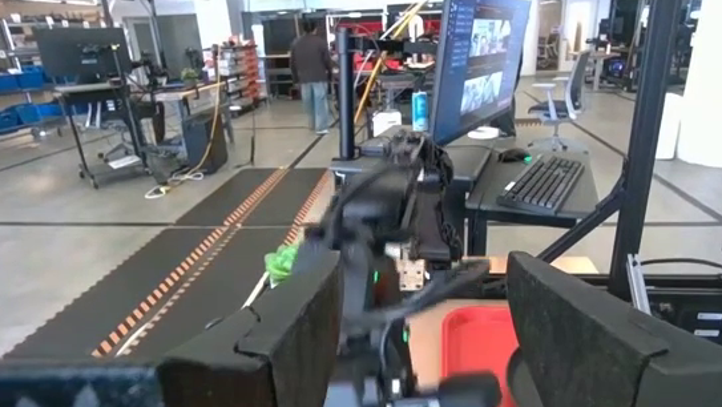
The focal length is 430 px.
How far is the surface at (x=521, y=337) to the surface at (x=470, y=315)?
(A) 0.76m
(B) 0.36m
A

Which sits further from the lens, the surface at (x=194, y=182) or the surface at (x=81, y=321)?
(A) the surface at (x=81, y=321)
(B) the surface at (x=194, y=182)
B

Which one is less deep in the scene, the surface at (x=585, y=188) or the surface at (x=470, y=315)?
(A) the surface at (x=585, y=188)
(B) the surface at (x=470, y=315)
B

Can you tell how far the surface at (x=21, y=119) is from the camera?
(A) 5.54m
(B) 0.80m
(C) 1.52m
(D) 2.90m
A

